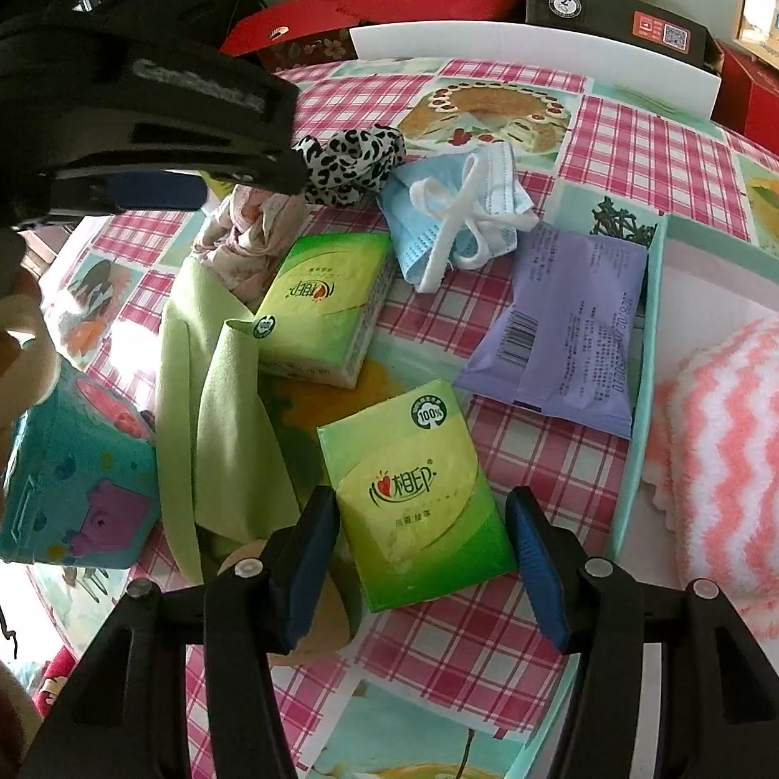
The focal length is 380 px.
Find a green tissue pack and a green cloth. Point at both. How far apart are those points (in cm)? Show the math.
Green tissue pack: at (422, 524), depth ≈ 10.8 cm
Green cloth: at (221, 468), depth ≈ 12.5 cm
Gap across the image ≈ 7.4 cm
Depth gap = 12.5 - 10.8 = 1.7 cm
Distance = √(gap across the image² + depth gap²) = √(7.4² + 1.7²) = 7.6 cm
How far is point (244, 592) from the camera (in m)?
0.07
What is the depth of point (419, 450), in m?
0.12
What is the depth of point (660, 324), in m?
0.13
